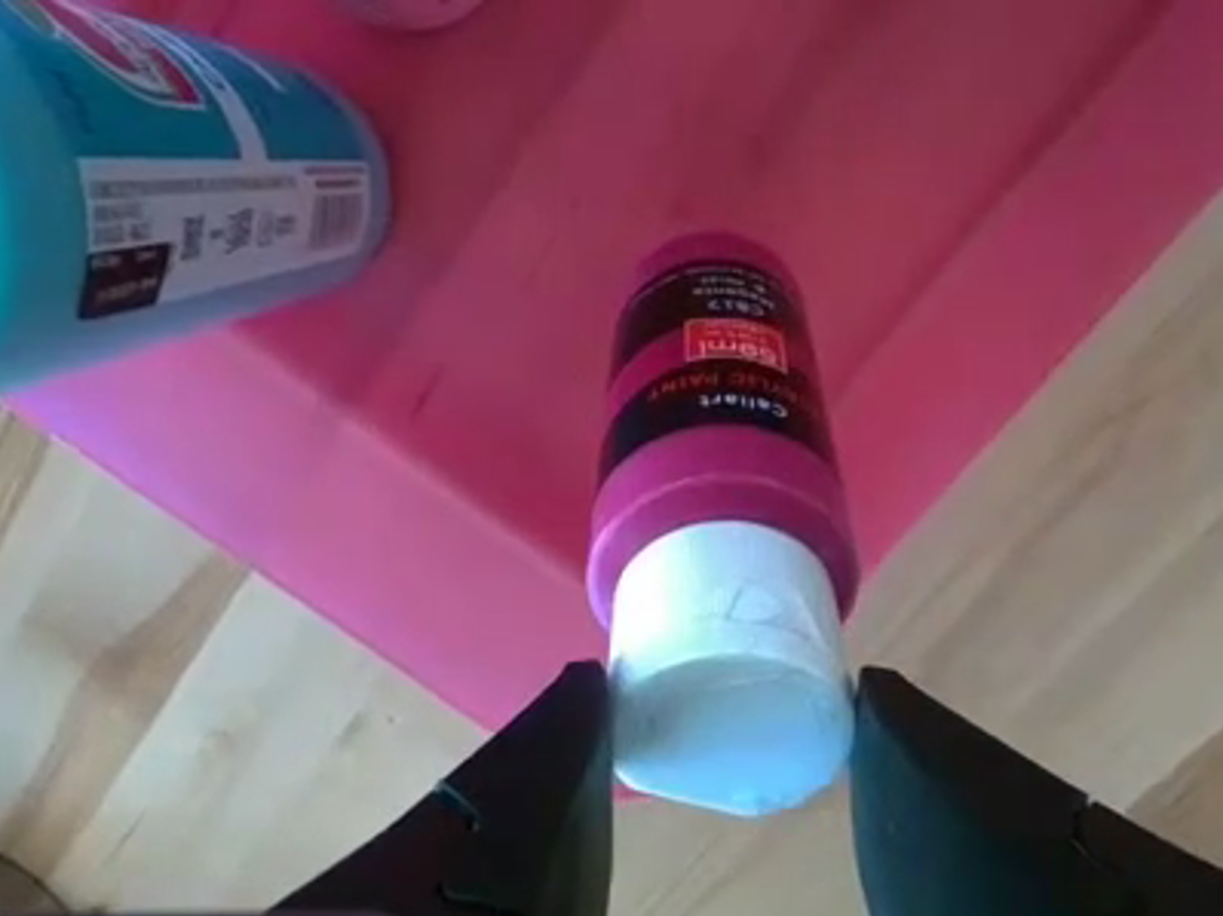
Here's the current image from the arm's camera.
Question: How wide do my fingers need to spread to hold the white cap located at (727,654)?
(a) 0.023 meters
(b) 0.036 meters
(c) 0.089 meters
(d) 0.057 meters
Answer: a

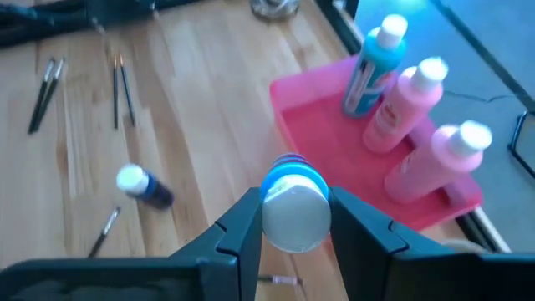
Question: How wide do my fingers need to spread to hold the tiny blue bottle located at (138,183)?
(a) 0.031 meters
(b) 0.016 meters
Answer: a

